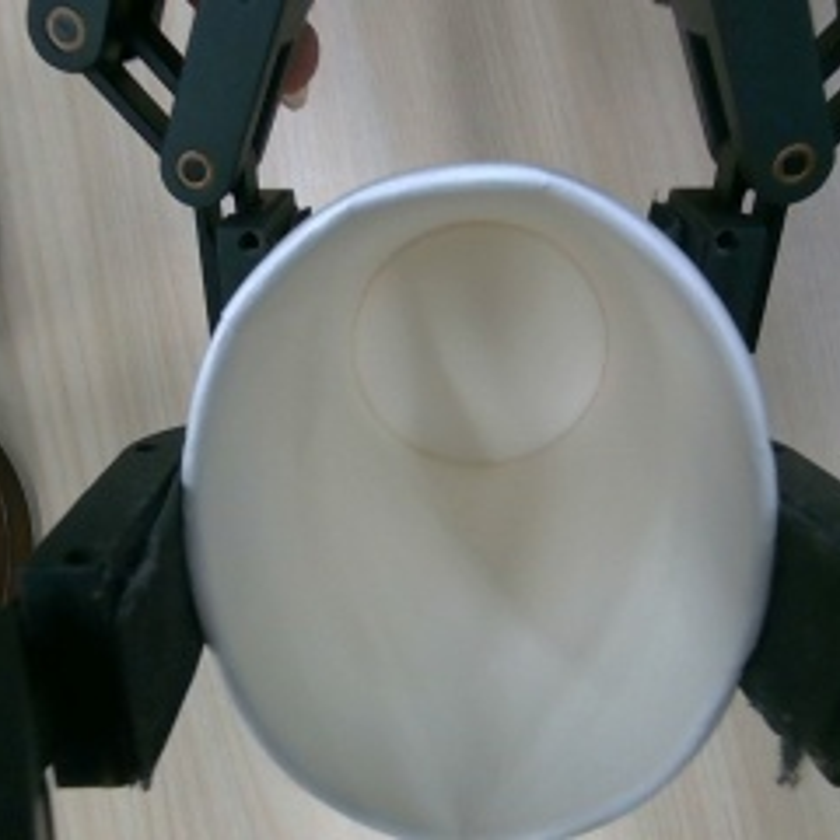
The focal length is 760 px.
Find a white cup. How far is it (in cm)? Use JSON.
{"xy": [477, 470], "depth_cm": 12.9}
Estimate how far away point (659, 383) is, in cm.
9.4
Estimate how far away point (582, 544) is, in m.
0.10
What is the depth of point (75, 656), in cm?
6.3
